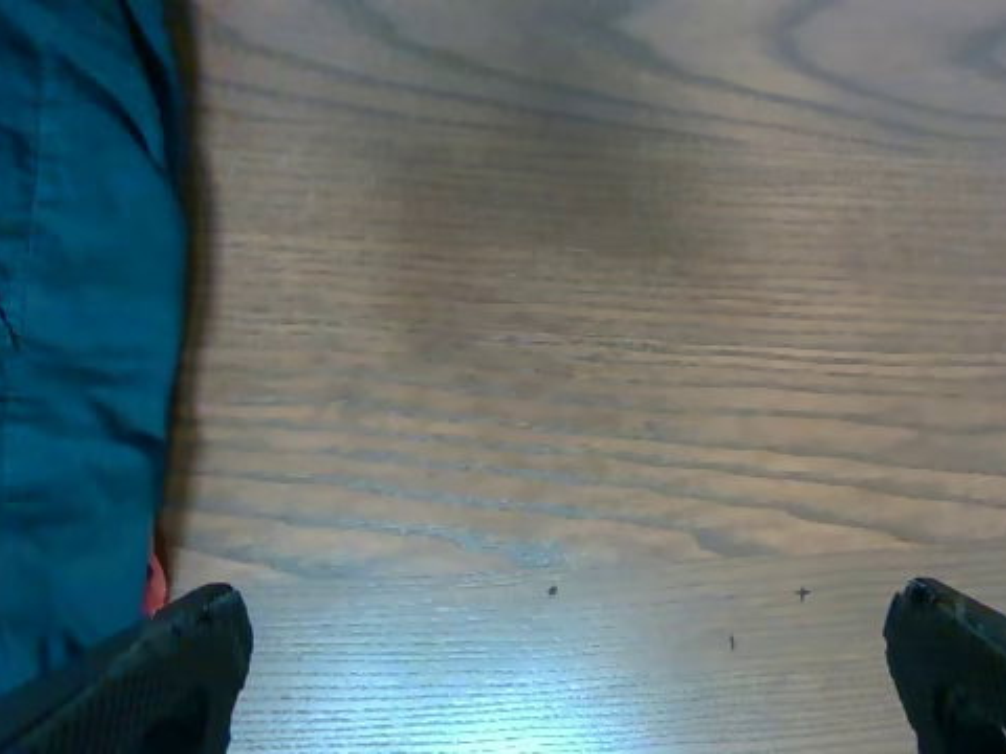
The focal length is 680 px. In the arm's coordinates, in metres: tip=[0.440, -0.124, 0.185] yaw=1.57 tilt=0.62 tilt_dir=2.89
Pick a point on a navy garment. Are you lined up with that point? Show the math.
Navy garment: pixel (36, 93)
Spot straight below the gripper: (487, 525)
Gap right in the image ≈ -0.160 m
Gap up in the image ≈ 0.149 m
Image right, in the arm's axes = (cos(yaw), sin(yaw)) = (cos(1.57), sin(1.57)) = (0.001, 1.000)
Image up, in the arm's axes = (-sin(yaw), cos(yaw)) = (-1.000, 0.001)
Move = gap right * image right + gap up * image up = -0.160 * (0.001, 1.000) + 0.149 * (-1.000, 0.001) = (-0.149, -0.160) m
Target = tip + move = (0.440, -0.124) + (-0.149, -0.160) = (0.291, -0.284) m
Distance to move = sqrt((-0.149)^2 + (-0.160)^2) = 0.219 m
Lined up (within 0.02 m)? 0.219 >= 0.02, so no
